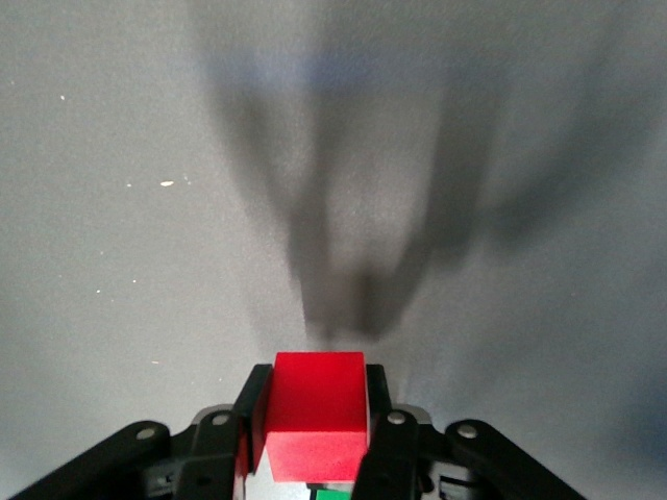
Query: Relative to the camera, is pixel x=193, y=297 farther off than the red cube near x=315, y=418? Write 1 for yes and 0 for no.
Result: 1
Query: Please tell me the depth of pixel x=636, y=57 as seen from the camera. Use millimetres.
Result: 107 millimetres.
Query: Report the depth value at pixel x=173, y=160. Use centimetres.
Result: 13.7 centimetres.
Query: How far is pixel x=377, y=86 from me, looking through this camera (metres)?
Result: 0.117 metres.
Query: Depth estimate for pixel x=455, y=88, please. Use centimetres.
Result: 11.6 centimetres.
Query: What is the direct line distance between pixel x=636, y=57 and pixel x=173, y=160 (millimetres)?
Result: 141 millimetres.
